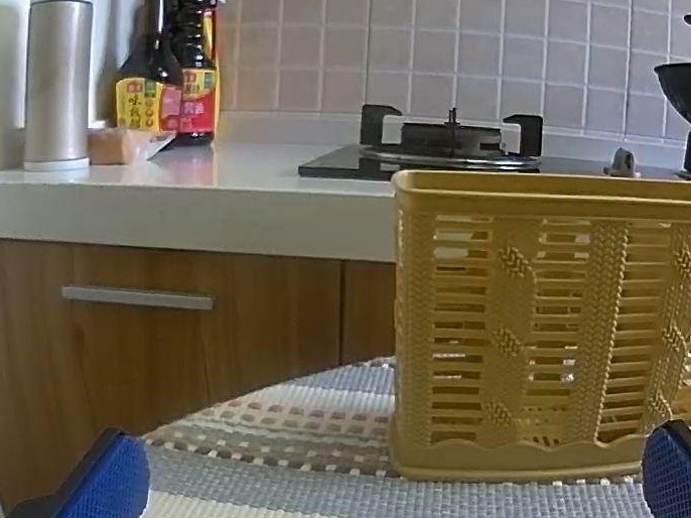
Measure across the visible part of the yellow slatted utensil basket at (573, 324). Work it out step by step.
Physical span ≈ 16.0 cm
Edges: (570, 479), (580, 175)
Apparent span = √((580 − 570)² + (479 − 175)²) = 304 px
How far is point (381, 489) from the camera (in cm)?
28.8
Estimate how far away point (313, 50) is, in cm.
99.3
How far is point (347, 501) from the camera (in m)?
0.279
